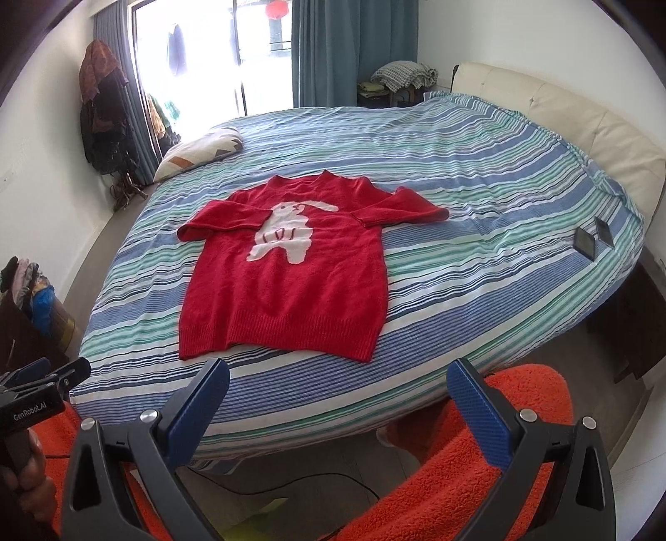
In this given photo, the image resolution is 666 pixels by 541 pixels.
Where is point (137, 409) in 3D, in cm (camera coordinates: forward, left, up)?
(23.8, 26.8, -16.6)

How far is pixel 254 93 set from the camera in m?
1.972

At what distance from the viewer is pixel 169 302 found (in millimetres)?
374

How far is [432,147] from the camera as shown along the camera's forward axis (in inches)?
34.03

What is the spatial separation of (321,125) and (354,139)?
302 mm

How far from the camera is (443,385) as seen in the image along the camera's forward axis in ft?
0.943

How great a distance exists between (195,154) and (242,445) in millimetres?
1017

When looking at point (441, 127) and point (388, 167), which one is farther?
point (441, 127)

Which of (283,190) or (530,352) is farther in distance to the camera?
(283,190)

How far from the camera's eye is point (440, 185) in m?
0.611

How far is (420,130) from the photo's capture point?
103.1 cm

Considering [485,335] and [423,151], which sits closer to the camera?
[485,335]

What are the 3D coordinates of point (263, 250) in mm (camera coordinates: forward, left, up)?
(428, 125, 62)

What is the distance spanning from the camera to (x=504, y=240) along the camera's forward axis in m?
0.447

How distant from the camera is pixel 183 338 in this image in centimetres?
31.2

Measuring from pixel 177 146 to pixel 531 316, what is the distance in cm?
141.8

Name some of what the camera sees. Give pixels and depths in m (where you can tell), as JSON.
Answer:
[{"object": "patterned pillow", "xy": [200, 152], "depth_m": 0.815}, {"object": "striped bed", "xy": [479, 175], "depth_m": 0.688}, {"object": "cream headboard", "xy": [583, 121]}, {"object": "small red knitted sweater", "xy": [287, 287], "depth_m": 0.361}]

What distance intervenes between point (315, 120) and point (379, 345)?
51.76 inches
